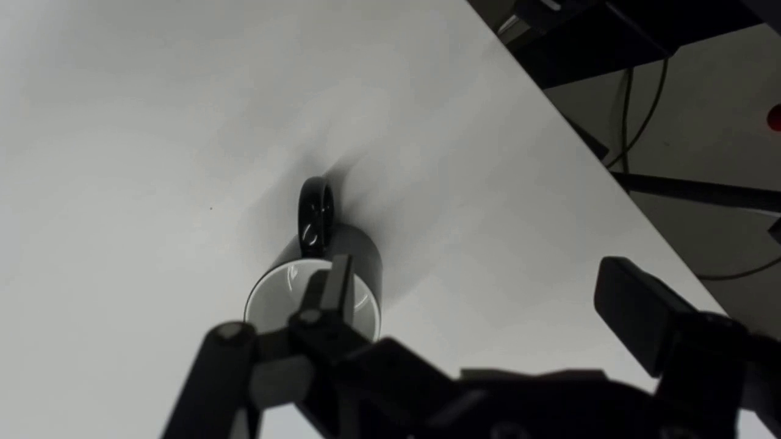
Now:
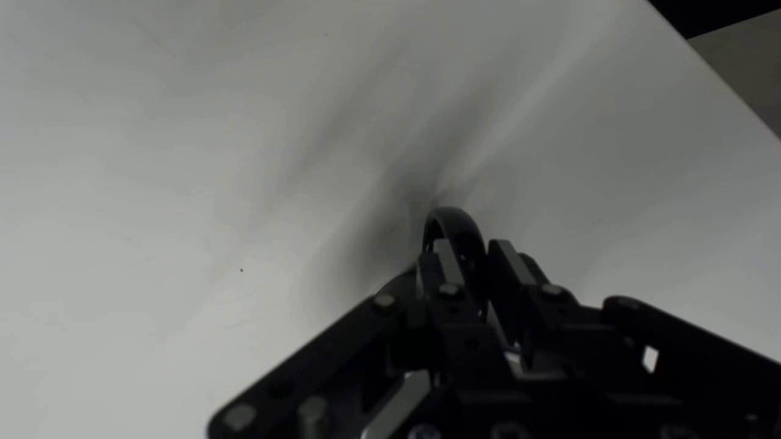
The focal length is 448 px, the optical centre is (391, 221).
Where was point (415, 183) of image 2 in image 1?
[337, 162]
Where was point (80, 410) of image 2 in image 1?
[95, 291]
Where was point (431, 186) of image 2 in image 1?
[348, 165]
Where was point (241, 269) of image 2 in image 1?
[213, 208]
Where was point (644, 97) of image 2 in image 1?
[504, 121]
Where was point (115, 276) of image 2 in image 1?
[127, 201]
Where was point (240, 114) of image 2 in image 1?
[221, 100]
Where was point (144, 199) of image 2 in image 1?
[152, 151]
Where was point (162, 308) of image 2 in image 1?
[157, 227]
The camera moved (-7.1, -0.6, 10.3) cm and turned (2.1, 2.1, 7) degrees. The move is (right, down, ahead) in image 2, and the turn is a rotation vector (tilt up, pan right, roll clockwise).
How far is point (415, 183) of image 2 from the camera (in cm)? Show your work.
Match in image 1: (337, 162)
Lens distortion: small
With the camera's turn undone = (337, 162) rotated by (-2.1, -2.1, -7) degrees = (315, 186)
Disparity in x = 315 − 415 = -100 px
Pixels from centre = 315 − 391 = -76 px
Depth = (focal length × move right − pixels from centre × move ahead) ÷ disparity = (448 × (-7.1) − (-76) × 10.3) ÷ (-100) = (-3180.8 − (-782.8)) ÷ (-100) = -2398 ÷ (-100) = 24.0 cm
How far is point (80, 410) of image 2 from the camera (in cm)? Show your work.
Match in image 1: (95, 291)
Lens distortion: small
With the camera's turn undone = (95, 291) rotated by (-2.1, -2.1, -7) degrees = (81, 348)
Disparity in y = 348 − 410 = -62 px
Pixels from centre = 348 − 221 = 127 px
Depth = (focal length × move down − pixels from centre × move ahead) ÷ disparity = (448 × (-0.6) − 127 × 10.3) ÷ (-62) = (-268.8 − 1308.1) ÷ (-62) = -1576.9 ÷ (-62) = 25.4 cm
